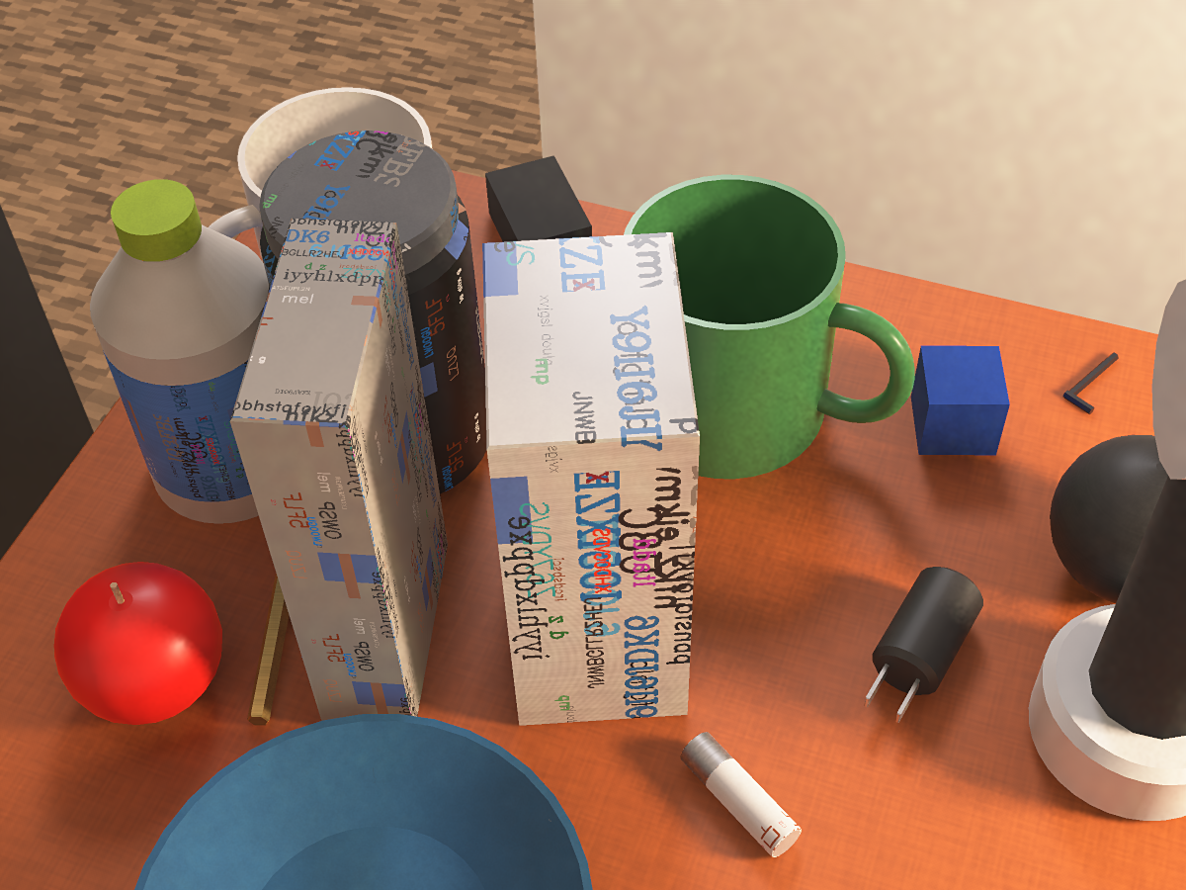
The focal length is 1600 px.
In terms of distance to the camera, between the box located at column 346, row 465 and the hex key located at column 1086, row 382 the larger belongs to the hex key.
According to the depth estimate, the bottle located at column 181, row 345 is 59 centimeters from the camera.
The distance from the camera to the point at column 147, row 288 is 59 centimeters.
